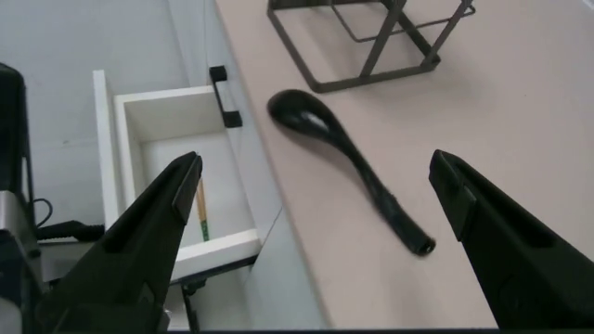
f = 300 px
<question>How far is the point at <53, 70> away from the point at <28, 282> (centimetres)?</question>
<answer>Close to 103.2 cm.</answer>
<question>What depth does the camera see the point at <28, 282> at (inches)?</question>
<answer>14.4 in from the camera.</answer>
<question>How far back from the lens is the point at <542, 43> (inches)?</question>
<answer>Around 14.0 in.</answer>
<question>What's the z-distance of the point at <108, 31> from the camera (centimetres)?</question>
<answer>Roughly 120.5 cm.</answer>
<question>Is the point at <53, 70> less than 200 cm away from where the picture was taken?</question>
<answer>yep</answer>
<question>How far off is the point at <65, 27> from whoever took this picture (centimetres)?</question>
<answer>119.0 cm from the camera.</answer>
